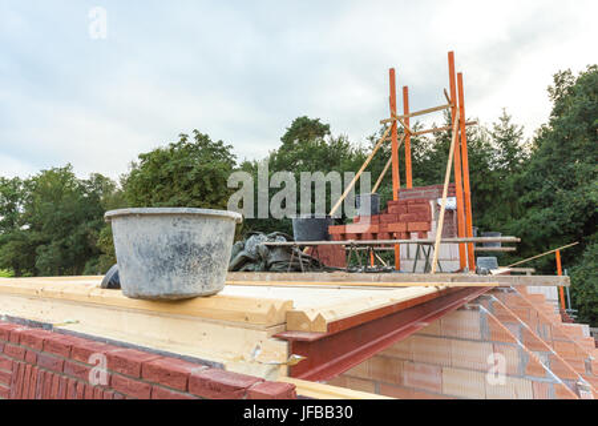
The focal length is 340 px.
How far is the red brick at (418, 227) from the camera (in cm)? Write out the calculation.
Edges: (407, 227), (430, 226)
True size ≈ 35.9 cm
Size in the image = √((430 - 407)² + (227 - 226)²) = 23 px
Distance = focal length · true size / size in the image = 340 · 35.9 / 23 = 530.7 cm
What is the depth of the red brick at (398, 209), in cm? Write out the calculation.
Edges: (387, 208), (407, 208)
True size ≈ 33.4 cm
Size in the image = 407 - 387 = 20 px
Distance = focal length · true size / size in the image = 340 · 33.4 / 20 = 567.8 cm
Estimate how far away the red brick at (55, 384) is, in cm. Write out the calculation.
Edges: (57, 374), (53, 399)
True size ≈ 14.7 cm
Size in the image = √((57 - 53)² + (399 - 374)²) = 25 px
Distance = focal length · true size / size in the image = 340 · 14.7 / 25 = 199.9 cm
